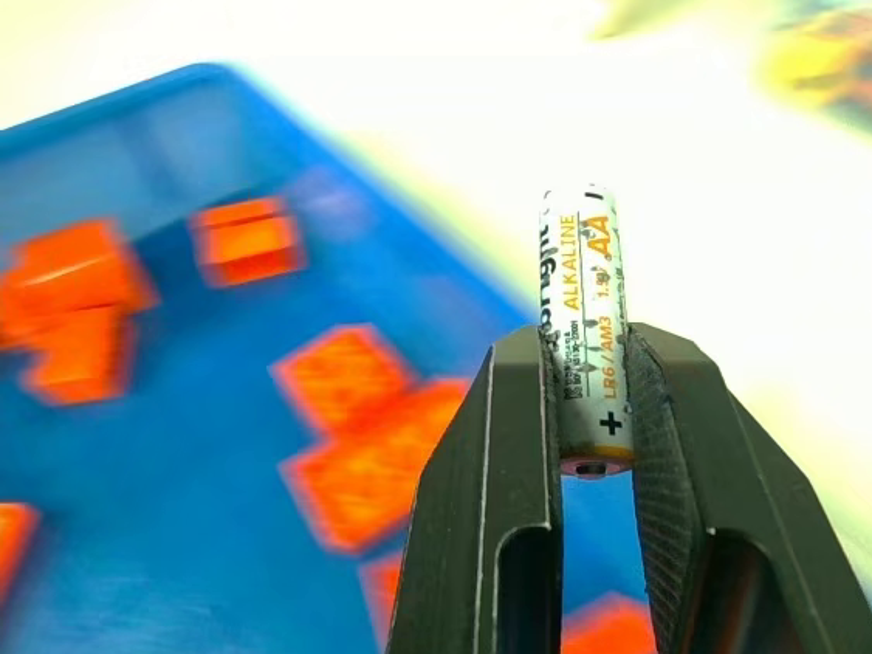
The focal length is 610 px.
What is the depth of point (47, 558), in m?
0.176
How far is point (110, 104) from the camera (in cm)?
23.6
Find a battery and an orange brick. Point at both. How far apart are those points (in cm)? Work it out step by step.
Battery: at (583, 302), depth ≈ 9.5 cm
Orange brick: at (349, 374), depth ≈ 20.4 cm
Difference in the image plane ≈ 6.5 cm
Depth difference = 20.4 − 9.5 = 10.9 cm
Distance = √(difference in the image plane² + depth difference²) = √(6.5² + 10.9²) = 12.7 cm
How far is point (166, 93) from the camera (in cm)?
24.7
